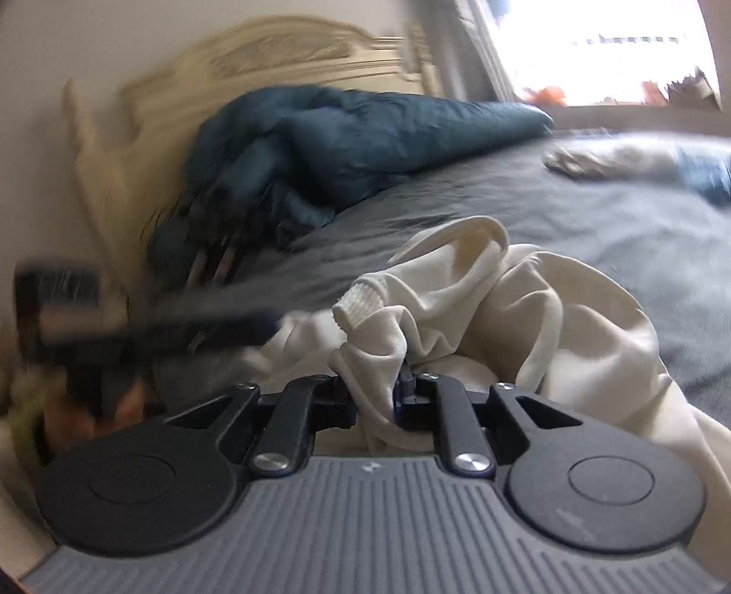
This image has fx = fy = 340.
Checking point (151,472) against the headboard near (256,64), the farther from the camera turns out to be the headboard near (256,64).
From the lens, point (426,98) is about 1143 mm away.
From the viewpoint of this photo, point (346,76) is 1420 mm away.
